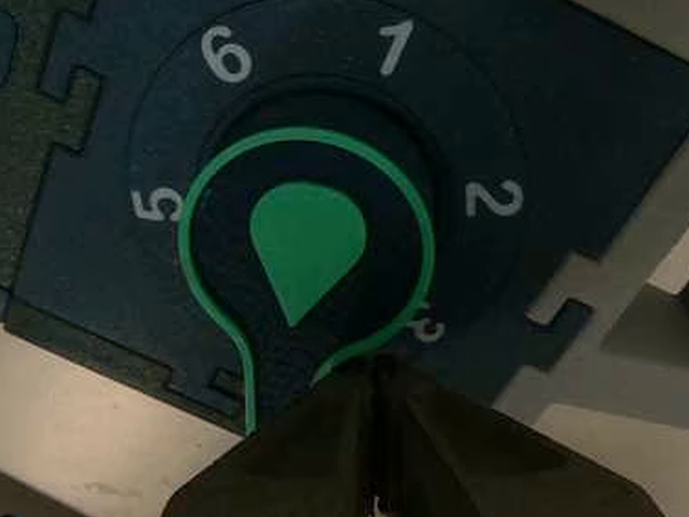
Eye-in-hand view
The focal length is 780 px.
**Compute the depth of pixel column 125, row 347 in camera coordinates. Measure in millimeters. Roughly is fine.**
164 mm, roughly.

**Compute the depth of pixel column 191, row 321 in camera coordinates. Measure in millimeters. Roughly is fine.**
158 mm, roughly.

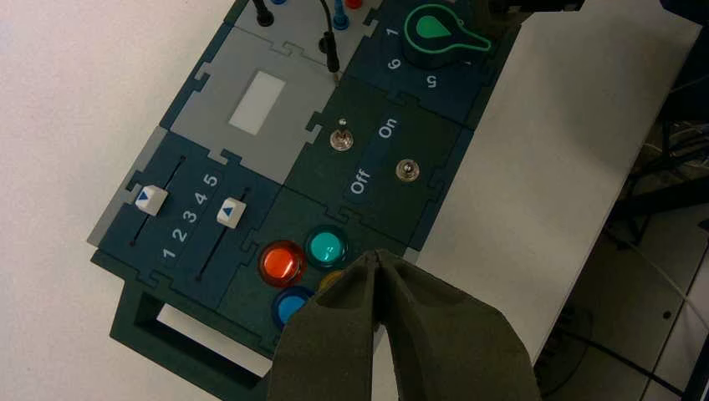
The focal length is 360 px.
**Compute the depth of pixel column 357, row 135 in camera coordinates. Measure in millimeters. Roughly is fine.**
270 mm, roughly.

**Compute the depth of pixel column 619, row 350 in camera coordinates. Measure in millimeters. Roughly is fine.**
424 mm, roughly.

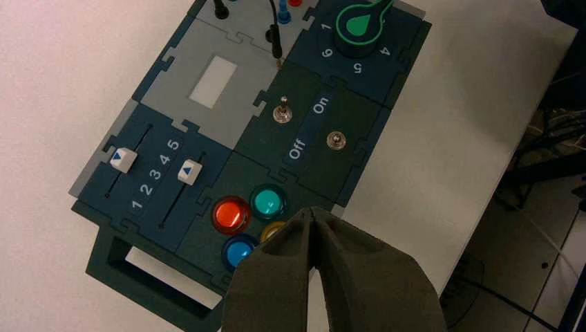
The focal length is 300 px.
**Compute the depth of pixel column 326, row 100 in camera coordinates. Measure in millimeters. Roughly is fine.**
273 mm, roughly.

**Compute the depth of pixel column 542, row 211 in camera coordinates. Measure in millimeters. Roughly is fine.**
451 mm, roughly.

